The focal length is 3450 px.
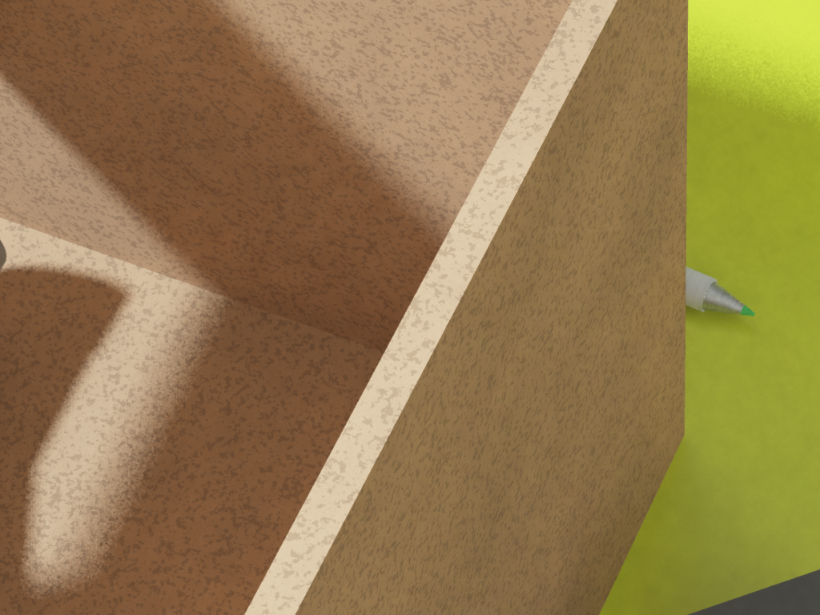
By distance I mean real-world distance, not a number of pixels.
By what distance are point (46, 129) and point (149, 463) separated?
0.088 meters

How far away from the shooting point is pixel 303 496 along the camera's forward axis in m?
0.866

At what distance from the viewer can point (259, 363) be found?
0.888 meters

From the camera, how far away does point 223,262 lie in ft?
2.906

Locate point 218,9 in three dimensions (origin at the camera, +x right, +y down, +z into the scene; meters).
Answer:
(-0.044, -0.068, 0.791)

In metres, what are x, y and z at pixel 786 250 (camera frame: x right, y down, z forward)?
(0.098, -0.015, 0.901)

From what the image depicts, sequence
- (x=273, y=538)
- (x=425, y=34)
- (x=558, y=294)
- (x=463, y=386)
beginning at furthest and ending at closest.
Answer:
(x=273, y=538)
(x=425, y=34)
(x=558, y=294)
(x=463, y=386)

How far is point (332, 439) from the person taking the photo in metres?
0.874

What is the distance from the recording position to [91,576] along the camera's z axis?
0.857m

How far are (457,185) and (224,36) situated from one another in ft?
0.212

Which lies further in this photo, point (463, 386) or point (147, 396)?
point (147, 396)

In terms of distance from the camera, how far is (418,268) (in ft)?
2.776

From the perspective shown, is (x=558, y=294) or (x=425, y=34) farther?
(x=425, y=34)

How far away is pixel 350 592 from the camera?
0.630 metres

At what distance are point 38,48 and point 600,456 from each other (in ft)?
0.567

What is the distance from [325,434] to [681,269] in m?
0.117

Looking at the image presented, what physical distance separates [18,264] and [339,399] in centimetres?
9.6

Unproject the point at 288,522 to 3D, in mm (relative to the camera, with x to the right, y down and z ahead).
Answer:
(-30, 54, 862)

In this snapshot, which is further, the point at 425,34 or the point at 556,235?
the point at 425,34

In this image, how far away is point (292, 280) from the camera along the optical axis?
87.8cm

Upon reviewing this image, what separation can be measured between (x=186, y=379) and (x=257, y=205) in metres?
0.058

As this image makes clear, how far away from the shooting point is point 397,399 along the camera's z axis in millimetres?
624

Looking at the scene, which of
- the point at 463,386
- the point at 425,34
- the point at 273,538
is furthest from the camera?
the point at 273,538
